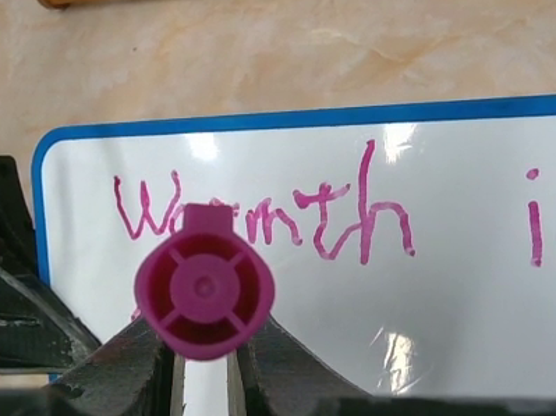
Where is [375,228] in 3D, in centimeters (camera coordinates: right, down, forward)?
(3.1, 0.7, 18.0)

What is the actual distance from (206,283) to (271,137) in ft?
0.399

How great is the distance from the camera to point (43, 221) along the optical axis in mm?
235

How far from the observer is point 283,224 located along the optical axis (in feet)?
0.629

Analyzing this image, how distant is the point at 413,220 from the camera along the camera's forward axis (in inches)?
6.87

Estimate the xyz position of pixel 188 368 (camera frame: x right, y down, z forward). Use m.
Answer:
(-0.037, 0.066, 0.220)

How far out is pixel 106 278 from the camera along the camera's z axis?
0.743ft

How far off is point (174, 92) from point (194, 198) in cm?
24.3

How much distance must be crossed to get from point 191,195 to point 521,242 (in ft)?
0.366

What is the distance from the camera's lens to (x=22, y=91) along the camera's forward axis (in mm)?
512

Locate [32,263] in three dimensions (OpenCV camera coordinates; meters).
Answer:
(-0.115, 0.026, 0.245)

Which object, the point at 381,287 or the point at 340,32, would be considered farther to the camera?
the point at 340,32

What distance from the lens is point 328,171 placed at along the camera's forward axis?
18.4 cm

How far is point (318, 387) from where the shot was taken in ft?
0.255

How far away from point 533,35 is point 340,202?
8.51 inches

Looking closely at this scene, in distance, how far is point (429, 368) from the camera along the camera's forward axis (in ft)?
0.578

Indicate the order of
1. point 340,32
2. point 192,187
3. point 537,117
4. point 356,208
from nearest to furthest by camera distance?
point 537,117 → point 356,208 → point 192,187 → point 340,32

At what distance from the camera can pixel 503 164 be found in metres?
0.164

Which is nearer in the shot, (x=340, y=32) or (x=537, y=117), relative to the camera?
(x=537, y=117)

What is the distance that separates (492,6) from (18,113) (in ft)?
1.343

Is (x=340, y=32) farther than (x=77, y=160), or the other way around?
(x=340, y=32)

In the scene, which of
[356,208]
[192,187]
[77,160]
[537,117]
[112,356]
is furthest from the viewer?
[77,160]
